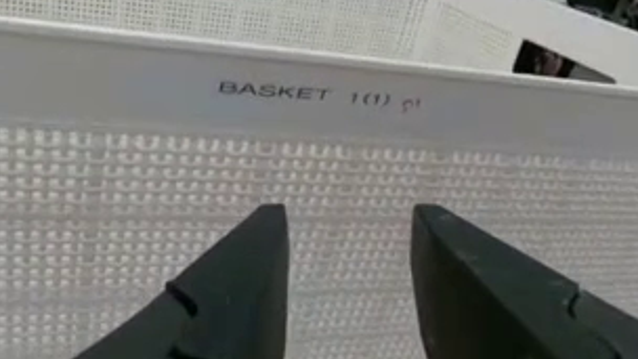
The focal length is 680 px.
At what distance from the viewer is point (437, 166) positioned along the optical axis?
0.616ft

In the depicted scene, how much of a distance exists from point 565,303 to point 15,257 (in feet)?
0.425

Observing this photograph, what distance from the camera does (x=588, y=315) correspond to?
0.232 feet

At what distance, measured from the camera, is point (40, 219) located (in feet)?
0.509

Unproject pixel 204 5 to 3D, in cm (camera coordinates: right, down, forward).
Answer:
(-7.0, -10.6, 40.1)

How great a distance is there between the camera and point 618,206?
0.734 ft

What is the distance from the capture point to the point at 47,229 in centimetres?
15.8

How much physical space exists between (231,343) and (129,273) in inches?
4.58

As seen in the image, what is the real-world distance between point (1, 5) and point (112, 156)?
255mm

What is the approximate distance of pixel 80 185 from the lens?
15.4cm

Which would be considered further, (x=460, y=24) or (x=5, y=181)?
(x=460, y=24)

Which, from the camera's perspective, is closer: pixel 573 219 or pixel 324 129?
pixel 324 129

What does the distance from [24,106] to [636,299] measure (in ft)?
0.715

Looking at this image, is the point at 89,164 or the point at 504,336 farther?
the point at 89,164

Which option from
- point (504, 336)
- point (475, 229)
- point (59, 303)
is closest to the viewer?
point (504, 336)

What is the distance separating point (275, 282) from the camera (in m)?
0.084

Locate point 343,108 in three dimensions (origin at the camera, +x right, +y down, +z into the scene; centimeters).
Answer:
(0.6, -1.8, 16.6)

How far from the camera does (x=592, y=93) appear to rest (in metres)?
0.192

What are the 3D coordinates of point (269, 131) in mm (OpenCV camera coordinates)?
(-12, -12, 163)

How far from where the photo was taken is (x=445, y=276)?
90mm

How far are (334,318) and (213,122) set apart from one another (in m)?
0.080

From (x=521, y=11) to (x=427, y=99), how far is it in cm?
26.3

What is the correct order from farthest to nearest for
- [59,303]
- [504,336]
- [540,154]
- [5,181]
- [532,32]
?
[532,32], [540,154], [59,303], [5,181], [504,336]
